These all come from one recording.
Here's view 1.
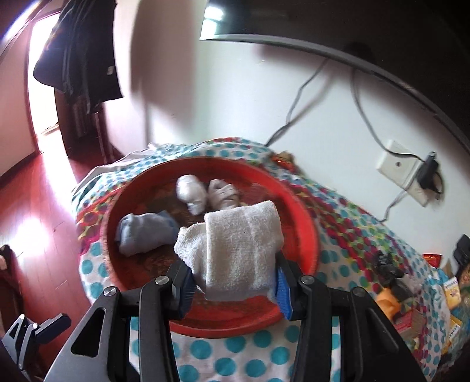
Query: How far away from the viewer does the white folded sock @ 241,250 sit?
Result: As far as I can tell, the white folded sock @ 241,250 is 9.2 centimetres from the camera.
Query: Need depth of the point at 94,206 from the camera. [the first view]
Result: The depth of the point at 94,206 is 26.4 centimetres.
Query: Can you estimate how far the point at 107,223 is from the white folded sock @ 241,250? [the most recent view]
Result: Taking depth into account, the white folded sock @ 241,250 and the point at 107,223 are 21.4 centimetres apart.
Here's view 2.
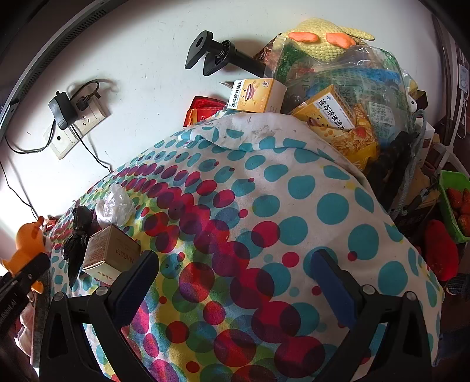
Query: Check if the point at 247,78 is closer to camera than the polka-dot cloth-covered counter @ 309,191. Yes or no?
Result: no
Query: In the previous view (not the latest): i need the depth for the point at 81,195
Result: Along the camera's viewing axis, the point at 81,195 is 42.0 centimetres out.
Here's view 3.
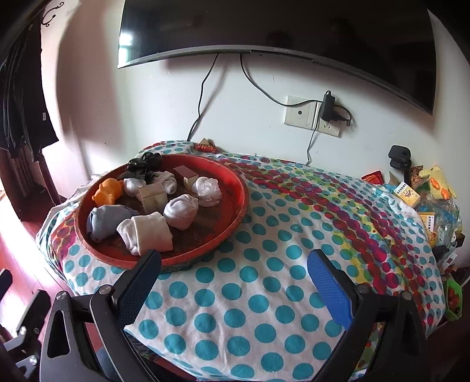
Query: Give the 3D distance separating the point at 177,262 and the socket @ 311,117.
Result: The 3D distance between the point at 177,262 and the socket @ 311,117 comes to 47.8 centimetres.
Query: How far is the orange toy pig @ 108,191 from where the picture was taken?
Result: From the viewpoint of this photo, the orange toy pig @ 108,191 is 27.6 centimetres away.
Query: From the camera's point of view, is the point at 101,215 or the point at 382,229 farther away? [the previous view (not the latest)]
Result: For the point at 382,229 versus the point at 101,215, the deeper object is the point at 101,215.
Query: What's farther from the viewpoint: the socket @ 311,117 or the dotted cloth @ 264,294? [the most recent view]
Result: In terms of distance to the camera, between the socket @ 311,117 and the dotted cloth @ 264,294 the larger belongs to the socket.
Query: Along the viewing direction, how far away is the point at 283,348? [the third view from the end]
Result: Looking through the camera, the point at 283,348 is about 15.8 centimetres away.
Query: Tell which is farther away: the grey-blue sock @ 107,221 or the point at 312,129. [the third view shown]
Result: Ranking the grey-blue sock @ 107,221 and the point at 312,129 by depth, the farther comes out as the point at 312,129.
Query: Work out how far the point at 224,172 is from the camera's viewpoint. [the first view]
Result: The estimated depth of the point at 224,172 from the camera is 37.8 centimetres.
